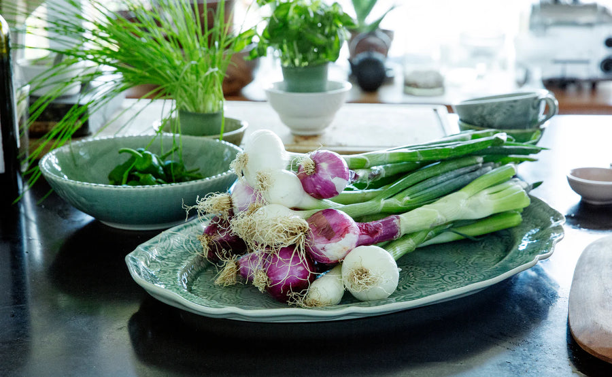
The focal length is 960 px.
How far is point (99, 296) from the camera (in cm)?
89.4
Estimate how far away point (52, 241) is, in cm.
101.8
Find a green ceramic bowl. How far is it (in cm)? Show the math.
Pixel: (136, 201)
Edges: (47, 181), (235, 177)
Span in the image = √((235 − 47)² + (181 − 177)²) = 188 px
Real span ≈ 19.8 cm
Distance from the camera = focal length × real span / span in the image = 960 × 19.8 / 188 = 101.1 cm
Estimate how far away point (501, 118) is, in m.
1.21
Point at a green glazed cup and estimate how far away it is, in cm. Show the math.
Pixel: (509, 109)
Edges: (456, 112), (558, 105)
Span in the image = √((558 − 456)² + (112 − 105)²) = 102 px
Real span ≈ 13.0 cm
Distance from the camera = focal length × real span / span in the image = 960 × 13.0 / 102 = 122.4 cm
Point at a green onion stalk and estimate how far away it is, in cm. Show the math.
Pixel: (396, 249)
Edges: (298, 302), (516, 210)
Span in the image = √((516 − 298)² + (302 − 210)²) = 237 px
Real span ≈ 20.9 cm
Distance from the camera = focal length × real span / span in the image = 960 × 20.9 / 237 = 84.7 cm
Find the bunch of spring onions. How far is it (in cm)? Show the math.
Pixel: (356, 211)
Edges: (201, 241), (533, 160)
Span in the image = √((533 − 201)² + (241 − 160)²) = 342 px
Real span ≈ 31.6 cm
Distance from the camera = focal length × real span / span in the image = 960 × 31.6 / 342 = 88.7 cm
